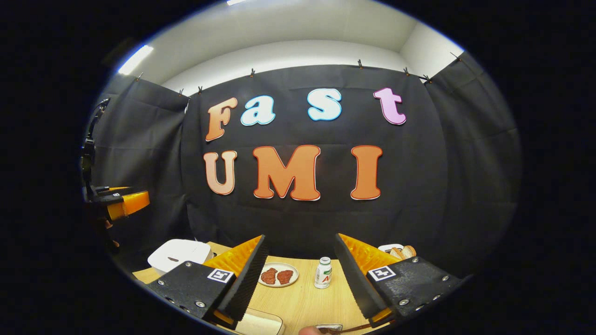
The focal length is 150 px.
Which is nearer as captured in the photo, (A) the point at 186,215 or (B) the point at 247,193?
(B) the point at 247,193

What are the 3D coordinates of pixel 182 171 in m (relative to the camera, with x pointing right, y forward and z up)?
(-0.968, 0.961, -0.005)

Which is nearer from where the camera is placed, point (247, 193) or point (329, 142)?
point (329, 142)

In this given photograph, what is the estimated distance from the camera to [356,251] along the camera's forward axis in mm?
103

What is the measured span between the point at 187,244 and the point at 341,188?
827 mm

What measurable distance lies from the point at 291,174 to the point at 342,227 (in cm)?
42.5

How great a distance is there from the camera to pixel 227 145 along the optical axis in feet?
2.851

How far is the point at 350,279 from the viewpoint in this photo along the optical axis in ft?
0.250

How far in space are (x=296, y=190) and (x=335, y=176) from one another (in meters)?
0.219

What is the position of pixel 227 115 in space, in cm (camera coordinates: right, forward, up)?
(-49.6, 88.0, 43.3)

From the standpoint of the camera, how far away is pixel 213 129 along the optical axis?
0.903 meters

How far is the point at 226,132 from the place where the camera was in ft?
2.870

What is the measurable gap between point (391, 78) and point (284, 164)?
3.241ft

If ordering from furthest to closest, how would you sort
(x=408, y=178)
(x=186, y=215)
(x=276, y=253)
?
(x=186, y=215), (x=276, y=253), (x=408, y=178)

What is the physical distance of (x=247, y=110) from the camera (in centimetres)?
84.4

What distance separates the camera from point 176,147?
0.911 m

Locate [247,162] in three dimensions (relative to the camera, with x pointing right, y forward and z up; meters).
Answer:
(-0.299, 0.833, 0.058)

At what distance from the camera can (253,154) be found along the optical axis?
823 mm

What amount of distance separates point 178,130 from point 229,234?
3.492 ft

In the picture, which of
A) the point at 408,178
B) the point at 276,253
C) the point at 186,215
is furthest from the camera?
the point at 186,215

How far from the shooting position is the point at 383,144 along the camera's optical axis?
0.690m

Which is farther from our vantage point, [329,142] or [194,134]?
[194,134]

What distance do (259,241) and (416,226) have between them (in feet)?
3.089
